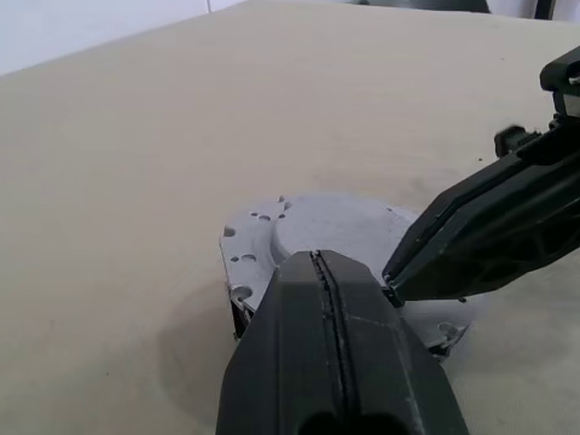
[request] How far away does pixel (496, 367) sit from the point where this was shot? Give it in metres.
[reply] Estimated at 0.169 m.
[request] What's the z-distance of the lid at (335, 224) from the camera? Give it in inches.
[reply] About 6.8 in from the camera.
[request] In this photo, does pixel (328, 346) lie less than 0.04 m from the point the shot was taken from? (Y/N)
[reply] N
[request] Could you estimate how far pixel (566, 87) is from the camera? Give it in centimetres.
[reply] 14.1 cm from the camera.
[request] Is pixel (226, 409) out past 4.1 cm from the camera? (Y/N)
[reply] Y
